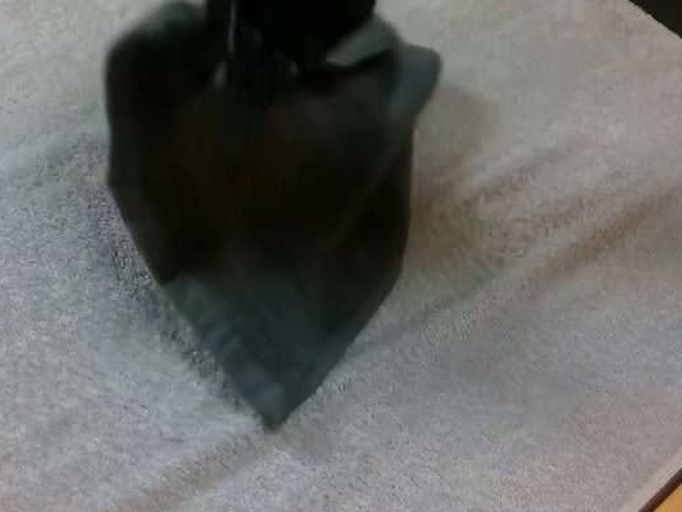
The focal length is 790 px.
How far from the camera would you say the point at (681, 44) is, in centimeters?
64.9 centimeters
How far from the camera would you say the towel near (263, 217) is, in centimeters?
45.9 centimeters
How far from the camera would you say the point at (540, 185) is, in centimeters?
53.0 centimeters
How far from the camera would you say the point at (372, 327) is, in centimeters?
44.4 centimeters
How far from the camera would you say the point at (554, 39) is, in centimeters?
62.5 centimeters
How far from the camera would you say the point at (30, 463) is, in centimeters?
37.0 centimeters
